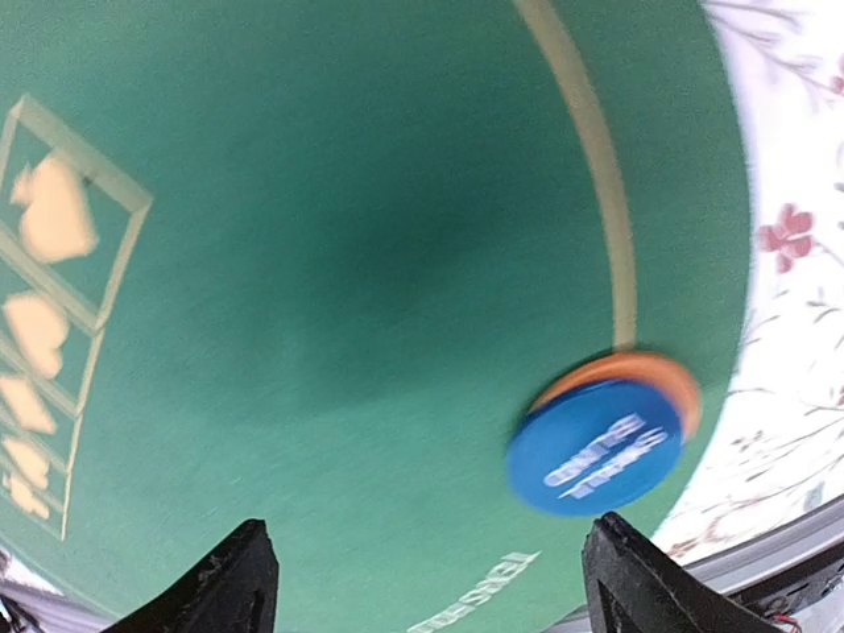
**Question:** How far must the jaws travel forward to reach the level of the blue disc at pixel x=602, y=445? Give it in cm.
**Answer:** about 1.9 centimeters

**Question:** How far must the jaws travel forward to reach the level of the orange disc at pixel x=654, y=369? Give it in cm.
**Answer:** about 2.3 centimeters

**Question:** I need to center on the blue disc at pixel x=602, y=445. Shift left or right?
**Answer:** right

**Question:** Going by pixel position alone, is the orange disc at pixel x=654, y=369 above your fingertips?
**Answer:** yes

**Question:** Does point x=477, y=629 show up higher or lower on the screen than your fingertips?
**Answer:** lower

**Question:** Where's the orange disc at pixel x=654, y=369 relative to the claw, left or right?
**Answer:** right

